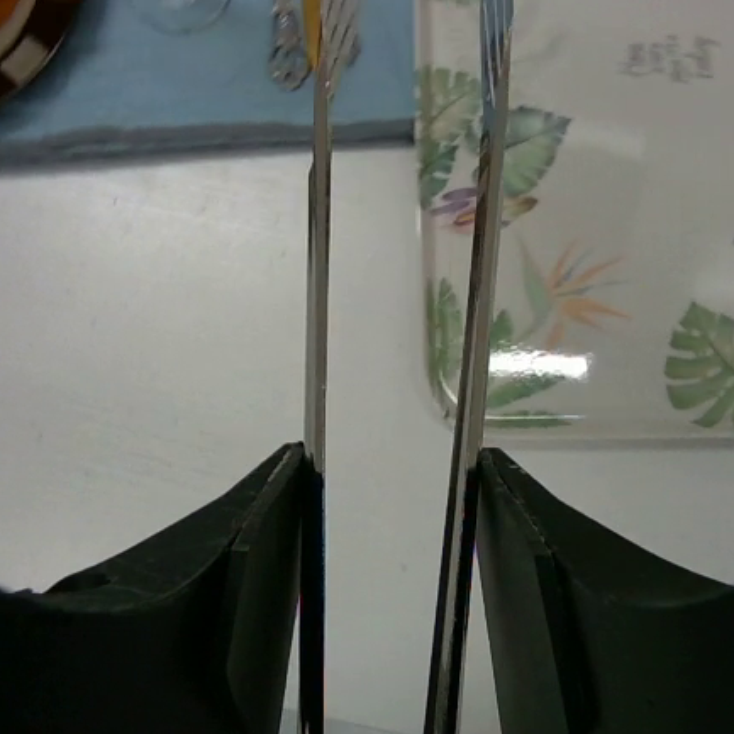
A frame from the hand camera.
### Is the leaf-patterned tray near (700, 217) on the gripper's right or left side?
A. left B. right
B

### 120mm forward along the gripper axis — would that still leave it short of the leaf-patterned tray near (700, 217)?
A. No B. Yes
B

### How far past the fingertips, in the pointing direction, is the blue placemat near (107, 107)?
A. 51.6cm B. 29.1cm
B

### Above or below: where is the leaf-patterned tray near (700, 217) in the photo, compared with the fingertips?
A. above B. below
A

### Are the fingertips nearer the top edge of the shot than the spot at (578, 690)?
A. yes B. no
A

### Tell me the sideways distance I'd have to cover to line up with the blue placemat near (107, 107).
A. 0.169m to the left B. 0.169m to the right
A

